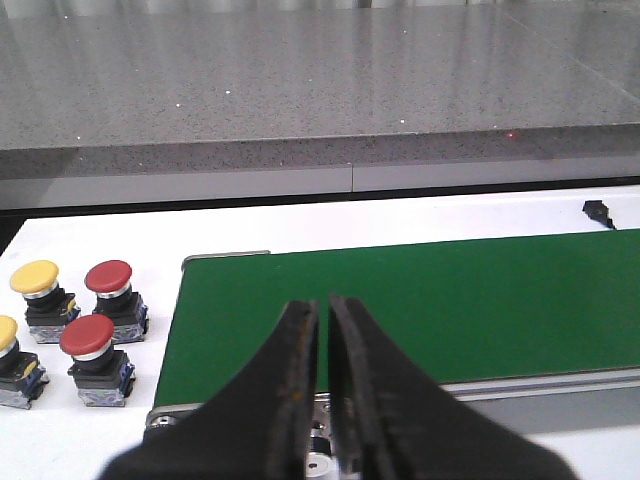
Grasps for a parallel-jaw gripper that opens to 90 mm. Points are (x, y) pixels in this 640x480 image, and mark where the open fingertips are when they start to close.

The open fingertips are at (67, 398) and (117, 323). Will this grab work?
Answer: Yes

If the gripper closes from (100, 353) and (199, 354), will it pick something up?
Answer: No

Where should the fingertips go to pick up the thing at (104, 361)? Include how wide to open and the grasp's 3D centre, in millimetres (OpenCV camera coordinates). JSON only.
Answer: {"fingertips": [[56, 376], [134, 339]], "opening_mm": 59, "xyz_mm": [-175, 109, 386]}

